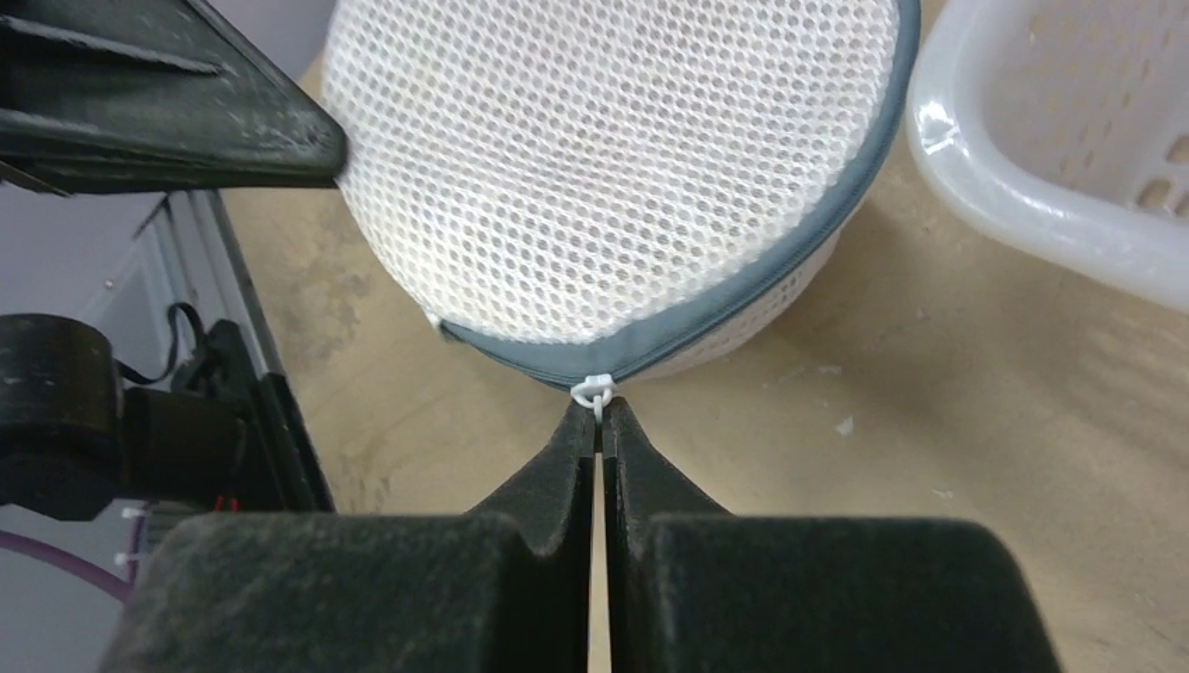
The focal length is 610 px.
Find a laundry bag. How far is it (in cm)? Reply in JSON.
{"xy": [621, 150], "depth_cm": 15.3}
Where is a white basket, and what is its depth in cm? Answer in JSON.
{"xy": [1050, 80], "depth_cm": 14.6}
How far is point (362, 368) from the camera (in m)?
0.357
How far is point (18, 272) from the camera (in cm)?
51.3
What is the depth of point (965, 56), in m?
0.127
